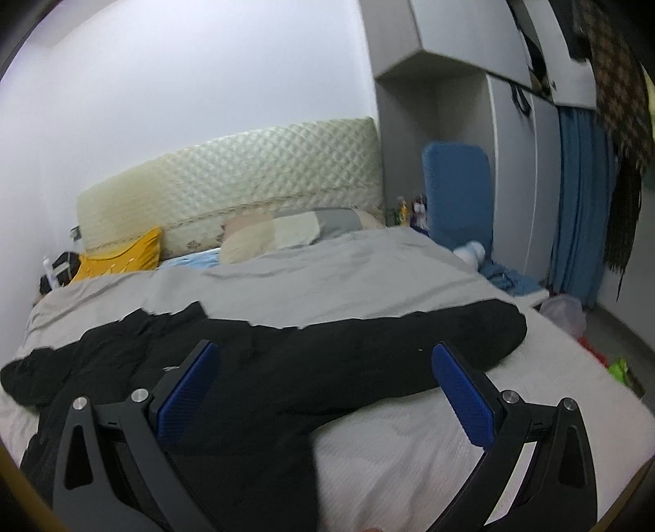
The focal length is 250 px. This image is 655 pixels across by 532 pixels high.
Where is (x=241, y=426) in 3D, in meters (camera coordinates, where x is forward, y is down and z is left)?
(0.253, 0.190, 0.102)

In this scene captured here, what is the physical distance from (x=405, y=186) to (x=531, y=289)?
2.728 ft

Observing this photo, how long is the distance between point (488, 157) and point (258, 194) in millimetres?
1079

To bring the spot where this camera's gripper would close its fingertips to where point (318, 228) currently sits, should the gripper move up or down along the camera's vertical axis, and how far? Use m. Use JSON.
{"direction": "up", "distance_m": 0.189}

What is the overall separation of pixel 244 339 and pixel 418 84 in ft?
4.672

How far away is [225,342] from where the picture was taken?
15.93 inches

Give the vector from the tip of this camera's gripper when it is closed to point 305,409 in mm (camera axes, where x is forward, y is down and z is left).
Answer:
(148, 135, 25)

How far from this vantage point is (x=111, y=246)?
1018mm

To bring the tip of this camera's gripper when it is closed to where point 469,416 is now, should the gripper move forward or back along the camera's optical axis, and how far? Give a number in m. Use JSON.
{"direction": "back", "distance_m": 0.058}

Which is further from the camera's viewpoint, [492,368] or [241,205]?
[241,205]

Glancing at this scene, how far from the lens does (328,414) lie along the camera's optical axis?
0.913 feet

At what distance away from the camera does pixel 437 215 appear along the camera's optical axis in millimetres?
851

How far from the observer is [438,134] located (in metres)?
1.161

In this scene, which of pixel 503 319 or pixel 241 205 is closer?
pixel 503 319

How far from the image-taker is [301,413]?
0.277 meters

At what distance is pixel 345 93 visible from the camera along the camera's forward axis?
3.507ft

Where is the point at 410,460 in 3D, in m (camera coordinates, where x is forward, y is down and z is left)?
(0.227, 0.229, -0.104)

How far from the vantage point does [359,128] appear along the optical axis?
107.7 cm

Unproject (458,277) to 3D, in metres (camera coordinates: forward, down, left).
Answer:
(0.587, 0.018, -0.346)

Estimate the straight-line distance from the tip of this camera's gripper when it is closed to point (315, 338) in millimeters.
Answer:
249

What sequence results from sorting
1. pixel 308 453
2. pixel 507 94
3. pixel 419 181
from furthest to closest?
1. pixel 419 181
2. pixel 507 94
3. pixel 308 453

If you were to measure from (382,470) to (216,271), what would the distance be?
2.421ft

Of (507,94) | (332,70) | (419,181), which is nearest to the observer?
(507,94)

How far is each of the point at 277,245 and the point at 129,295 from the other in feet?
1.924

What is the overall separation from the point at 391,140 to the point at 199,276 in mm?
1089

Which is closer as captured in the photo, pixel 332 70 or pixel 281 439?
pixel 281 439

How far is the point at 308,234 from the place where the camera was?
91.5 centimetres
